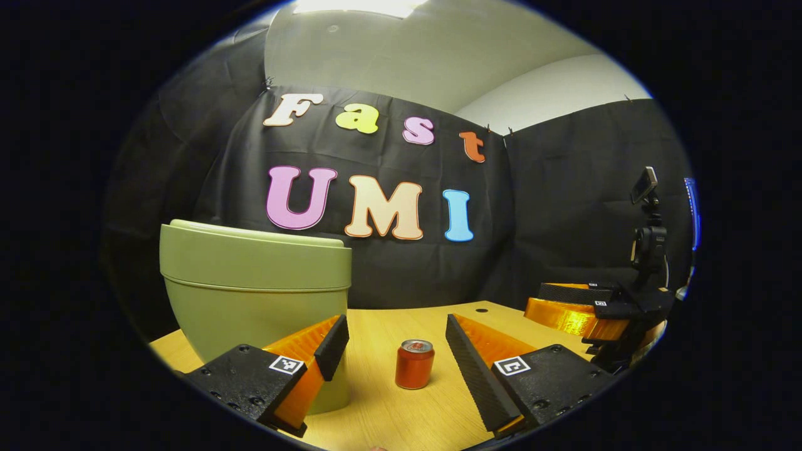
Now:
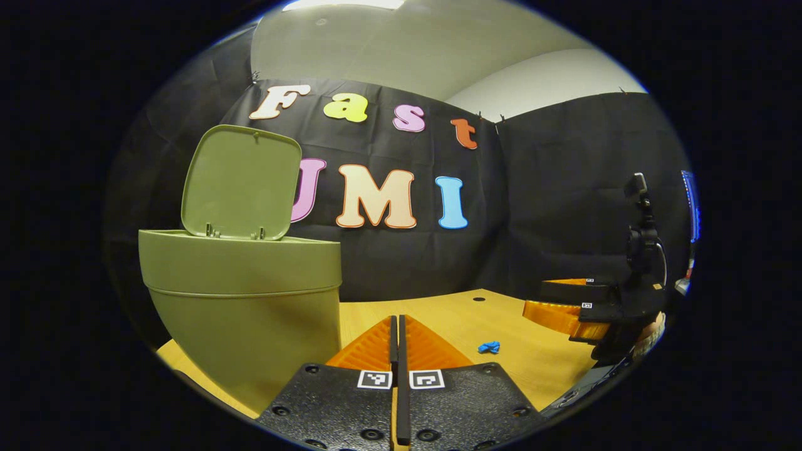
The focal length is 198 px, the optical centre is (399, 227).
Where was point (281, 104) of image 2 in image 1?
[294, 112]
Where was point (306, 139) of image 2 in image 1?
[318, 148]
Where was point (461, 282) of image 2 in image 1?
[465, 294]
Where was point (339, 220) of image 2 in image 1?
[348, 229]
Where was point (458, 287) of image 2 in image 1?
[462, 298]
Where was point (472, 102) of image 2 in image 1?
[480, 114]
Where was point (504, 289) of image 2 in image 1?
[508, 302]
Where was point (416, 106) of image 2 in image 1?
[425, 119]
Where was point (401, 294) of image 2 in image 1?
[405, 304]
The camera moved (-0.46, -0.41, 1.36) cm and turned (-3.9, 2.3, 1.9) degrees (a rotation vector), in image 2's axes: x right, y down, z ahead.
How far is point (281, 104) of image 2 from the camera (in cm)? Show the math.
In image 1: (294, 112)
Lens distortion: too large to triangulate
Estimated depth ≈ 63.0 cm
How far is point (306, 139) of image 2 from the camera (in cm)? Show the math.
In image 1: (318, 148)
Lens distortion: too large to triangulate
Estimated depth ≈ 68.1 cm
